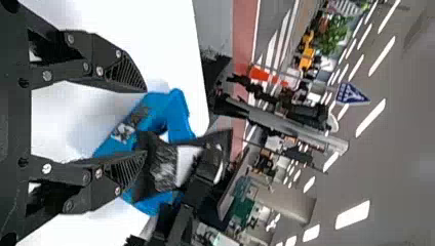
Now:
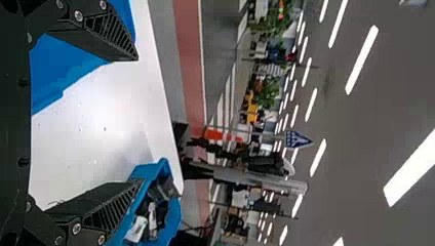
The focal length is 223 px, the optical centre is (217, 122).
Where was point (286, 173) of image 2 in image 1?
[328, 128]
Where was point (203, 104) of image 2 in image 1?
[253, 38]
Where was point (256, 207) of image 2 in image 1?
[289, 154]
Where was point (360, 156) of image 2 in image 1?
[425, 126]
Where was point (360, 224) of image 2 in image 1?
[396, 195]
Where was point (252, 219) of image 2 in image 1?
[282, 163]
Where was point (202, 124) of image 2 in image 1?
[248, 61]
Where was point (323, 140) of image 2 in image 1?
[383, 101]
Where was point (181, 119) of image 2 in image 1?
[225, 51]
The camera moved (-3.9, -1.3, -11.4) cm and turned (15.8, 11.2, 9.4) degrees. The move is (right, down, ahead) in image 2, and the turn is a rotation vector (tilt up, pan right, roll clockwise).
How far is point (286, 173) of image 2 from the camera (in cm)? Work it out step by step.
Same point in image 1: (328, 128)
Lens distortion: small
With the camera's turn undone = (328, 128) rotated by (-15.8, -11.2, -9.4) degrees = (285, 174)
Disparity in x = 285 - 286 = -1 px, too small to triangulate
Depth by eye ≈ 214.0 cm
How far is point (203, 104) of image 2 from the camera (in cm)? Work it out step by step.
Same point in image 1: (253, 38)
Lens distortion: small
With the camera's turn undone = (253, 38) rotated by (-15.8, -11.2, -9.4) degrees = (200, 102)
Disparity in x = 200 - 203 = -3 px, too small to triangulate
Depth by eye ≈ 413.6 cm
